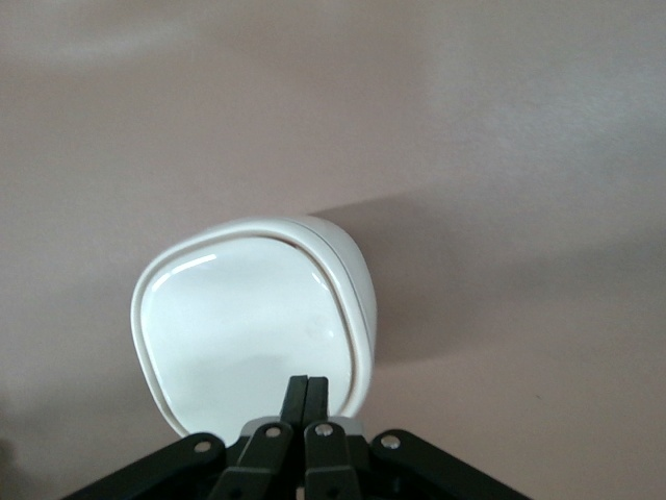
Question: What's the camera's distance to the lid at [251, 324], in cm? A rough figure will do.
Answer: I'd say 21 centimeters.

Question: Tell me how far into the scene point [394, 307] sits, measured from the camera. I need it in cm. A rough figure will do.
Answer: Point [394, 307] sits about 34 centimeters away.

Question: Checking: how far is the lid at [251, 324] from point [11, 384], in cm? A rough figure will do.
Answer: Just about 37 centimeters.

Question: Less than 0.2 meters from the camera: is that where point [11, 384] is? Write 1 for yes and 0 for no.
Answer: 0

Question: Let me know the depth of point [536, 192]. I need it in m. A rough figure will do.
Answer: About 0.31 meters from the camera.

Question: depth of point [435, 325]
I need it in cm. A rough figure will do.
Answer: I'd estimate 33 centimeters.

